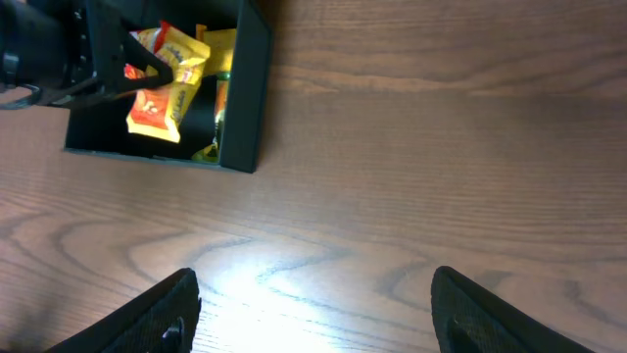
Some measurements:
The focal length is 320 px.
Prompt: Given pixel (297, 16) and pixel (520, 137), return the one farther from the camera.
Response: pixel (297, 16)

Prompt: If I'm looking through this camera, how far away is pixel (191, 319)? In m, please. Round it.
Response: about 0.09 metres

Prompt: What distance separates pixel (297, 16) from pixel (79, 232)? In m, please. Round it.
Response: about 0.41 metres

